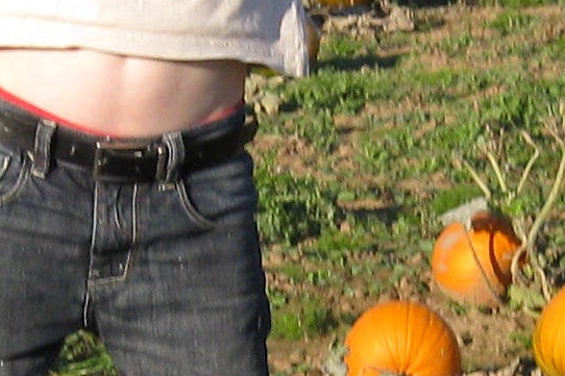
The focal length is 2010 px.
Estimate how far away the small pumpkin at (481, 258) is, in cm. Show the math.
Edge pixels: (478, 214), (478, 305)
True size ≈ 25.2 cm
Size in pixels = 305 − 214 = 91 px
Distance from the camera = focal length × true size ÷ size in pixels = 2010 × 25.2 ÷ 91 = 556.6 cm
